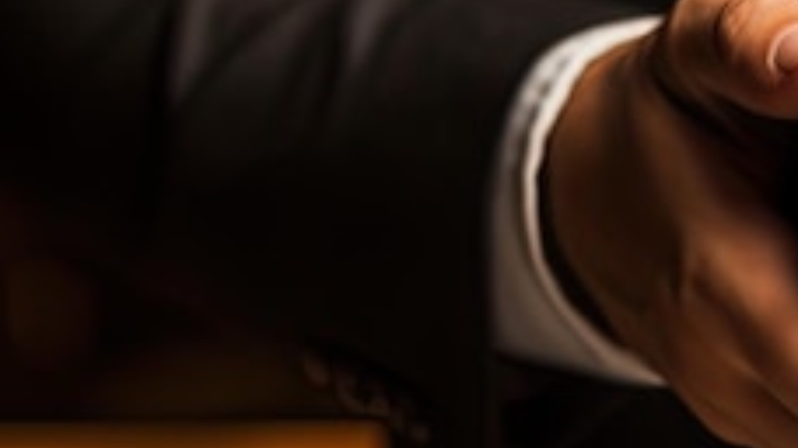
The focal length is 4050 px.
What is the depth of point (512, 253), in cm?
104.0
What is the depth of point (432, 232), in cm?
105.7
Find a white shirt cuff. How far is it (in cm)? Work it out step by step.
Position in the image: (519, 225)
Opposite edges: (547, 50), (547, 362)
Span in pixels = 362 - 50 = 312 px
Physical span: about 8.0 cm
Distance = focal length * physical span / span in pixels = 4050 * 8.0 / 312 = 103.8 cm
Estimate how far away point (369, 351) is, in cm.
108.8
